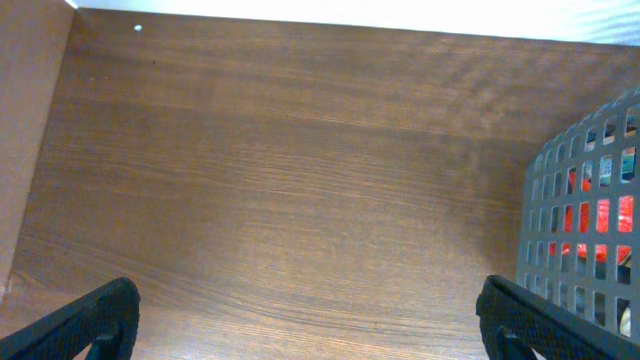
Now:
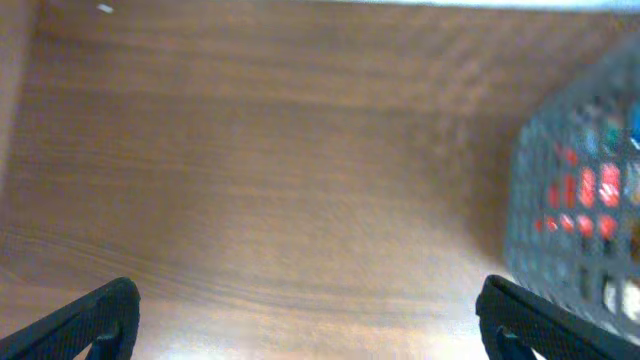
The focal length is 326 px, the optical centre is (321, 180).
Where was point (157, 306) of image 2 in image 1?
[170, 316]
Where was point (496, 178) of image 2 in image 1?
[509, 202]
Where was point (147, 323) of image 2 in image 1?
[159, 333]
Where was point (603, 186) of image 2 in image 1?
[618, 213]
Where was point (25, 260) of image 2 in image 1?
[45, 265]
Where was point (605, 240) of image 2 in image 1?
[621, 267]
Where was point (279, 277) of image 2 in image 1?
[293, 292]
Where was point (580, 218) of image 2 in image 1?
[595, 244]
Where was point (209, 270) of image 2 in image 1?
[224, 282]
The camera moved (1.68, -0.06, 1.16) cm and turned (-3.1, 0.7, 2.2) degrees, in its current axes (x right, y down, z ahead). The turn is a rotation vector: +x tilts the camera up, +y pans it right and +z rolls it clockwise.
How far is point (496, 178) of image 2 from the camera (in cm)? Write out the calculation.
In image 1: (509, 202)
Lens distortion: small
Corrected for the turn = (509, 202) rotated by (3.1, -0.7, -2.2) degrees = (504, 177)
Shift in x = 504 - 496 = 8 px, too small to triangulate
Depth: about 40.5 cm
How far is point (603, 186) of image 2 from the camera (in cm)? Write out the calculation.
In image 1: (618, 213)
Lens distortion: small
Corrected for the turn = (618, 213) rotated by (3.1, -0.7, -2.2) degrees = (611, 184)
Shift in x = 611 - 603 = 8 px, too small to triangulate
Depth: about 22.6 cm
